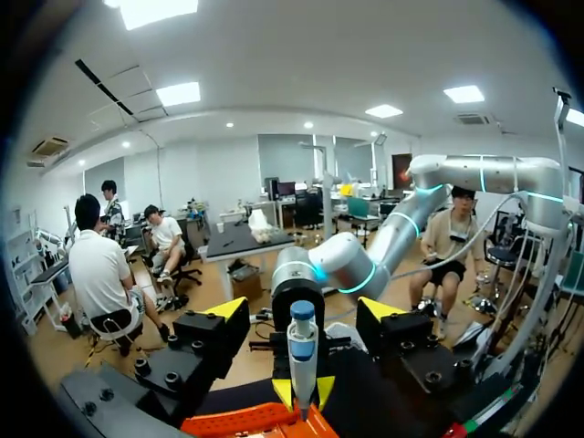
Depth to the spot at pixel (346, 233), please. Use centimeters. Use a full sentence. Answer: In camera coordinates, the spot at pixel (346, 233) has a depth of 39.9 centimeters.
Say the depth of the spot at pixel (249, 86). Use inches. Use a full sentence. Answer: The distance between the lens and the spot at pixel (249, 86) is 83.4 inches.
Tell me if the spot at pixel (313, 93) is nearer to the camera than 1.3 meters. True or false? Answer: False
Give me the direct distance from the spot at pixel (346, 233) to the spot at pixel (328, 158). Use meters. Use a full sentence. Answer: The segment joining the spot at pixel (346, 233) and the spot at pixel (328, 158) has a length of 5.793 meters.
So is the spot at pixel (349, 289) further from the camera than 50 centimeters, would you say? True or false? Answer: False
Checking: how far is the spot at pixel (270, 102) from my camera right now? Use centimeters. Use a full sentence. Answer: The spot at pixel (270, 102) has a depth from the camera of 285.6 centimeters.
